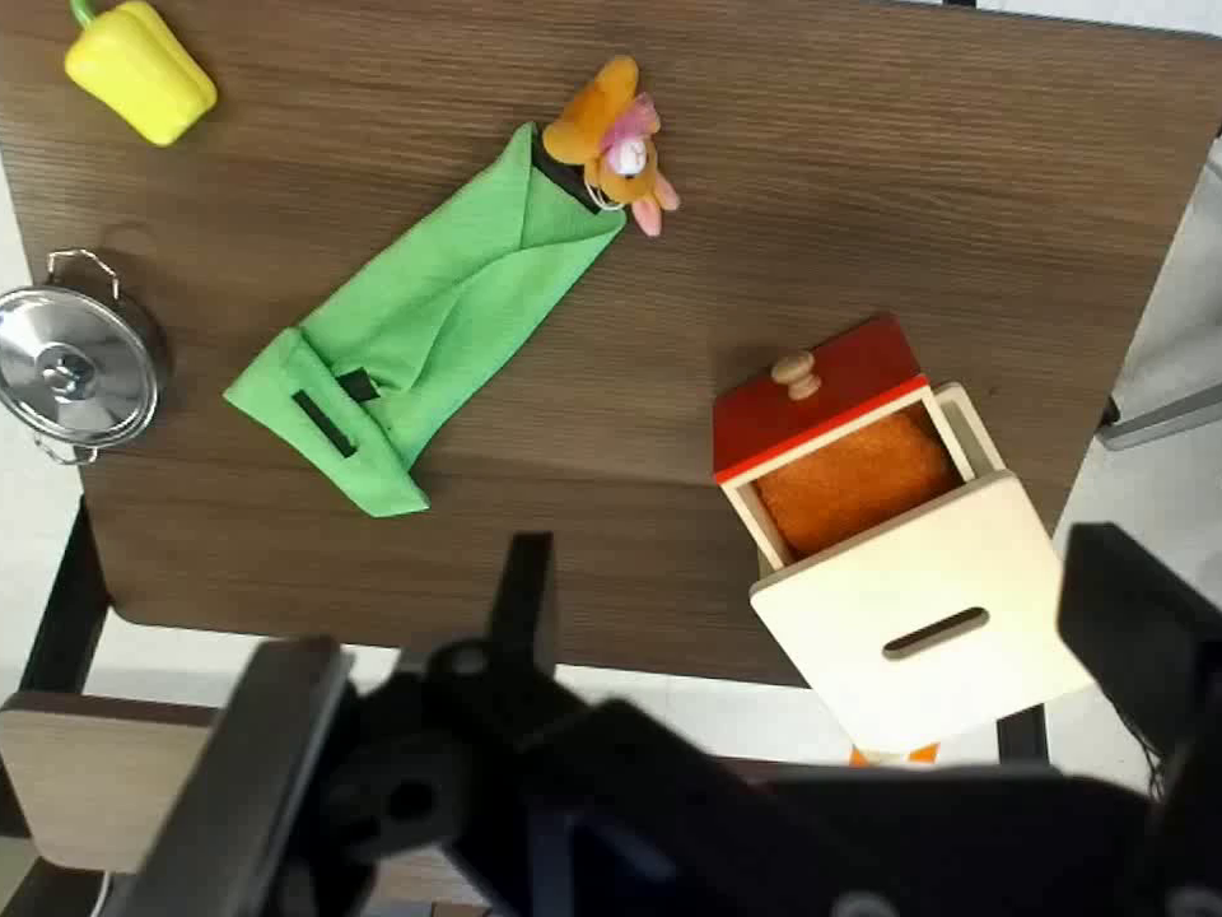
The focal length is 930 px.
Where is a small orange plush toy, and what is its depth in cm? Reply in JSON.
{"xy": [607, 125], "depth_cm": 44.5}
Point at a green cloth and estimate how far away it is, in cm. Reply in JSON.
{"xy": [437, 310], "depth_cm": 51.6}
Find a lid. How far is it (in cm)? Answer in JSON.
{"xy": [64, 358], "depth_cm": 52.1}
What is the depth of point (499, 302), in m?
0.514
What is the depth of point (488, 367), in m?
0.535
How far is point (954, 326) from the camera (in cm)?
52.8
